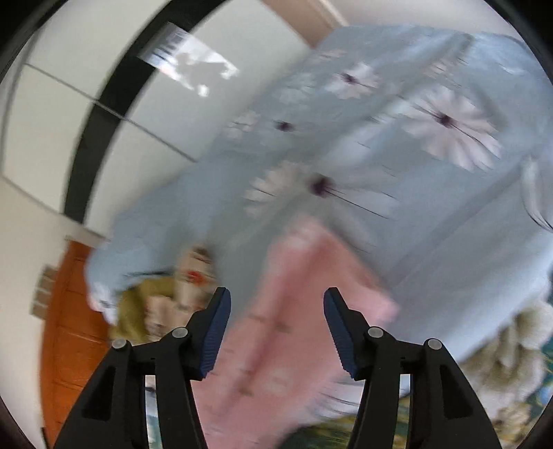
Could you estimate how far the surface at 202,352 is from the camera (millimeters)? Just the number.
68
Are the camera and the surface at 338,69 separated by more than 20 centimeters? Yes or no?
yes
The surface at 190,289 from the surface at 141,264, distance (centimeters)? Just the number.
58.3
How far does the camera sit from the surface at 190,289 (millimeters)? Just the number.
379
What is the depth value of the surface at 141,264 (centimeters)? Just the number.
78.3
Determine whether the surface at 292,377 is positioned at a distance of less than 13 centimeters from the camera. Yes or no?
no
